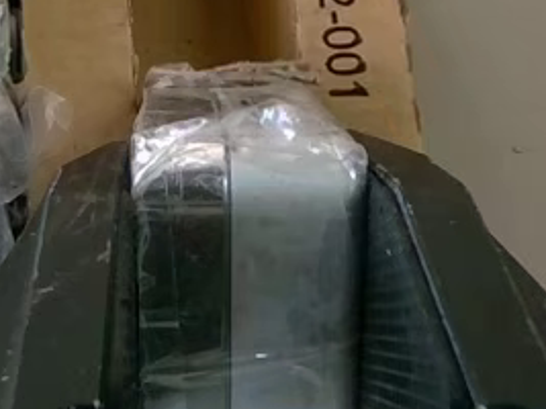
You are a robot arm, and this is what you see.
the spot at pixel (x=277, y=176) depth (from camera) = 7.9 cm.
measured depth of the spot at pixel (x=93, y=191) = 7.9 cm.
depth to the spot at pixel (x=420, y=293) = 7.1 cm.
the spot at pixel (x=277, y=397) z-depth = 8.7 cm.
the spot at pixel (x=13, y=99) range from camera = 10.1 cm.
